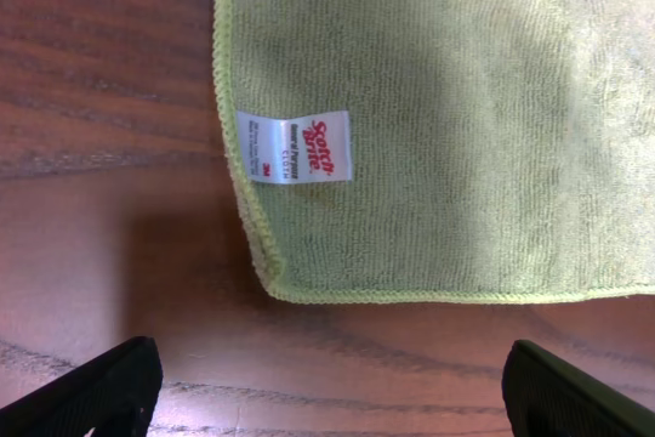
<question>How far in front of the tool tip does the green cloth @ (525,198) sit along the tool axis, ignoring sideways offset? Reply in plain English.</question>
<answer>Around 2.7 inches to go.</answer>
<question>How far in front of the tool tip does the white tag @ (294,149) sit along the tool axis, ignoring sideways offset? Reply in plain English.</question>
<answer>Around 2.1 inches to go.</answer>
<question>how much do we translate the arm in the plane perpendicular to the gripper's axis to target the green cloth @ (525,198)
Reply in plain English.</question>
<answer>Shift it 3.0 inches right and 0.5 inches up.</answer>
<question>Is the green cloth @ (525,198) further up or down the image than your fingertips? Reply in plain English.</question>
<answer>The green cloth @ (525,198) is further up in the image.</answer>
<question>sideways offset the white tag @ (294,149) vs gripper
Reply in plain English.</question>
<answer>0.4 inches left to line up with the white tag @ (294,149).</answer>
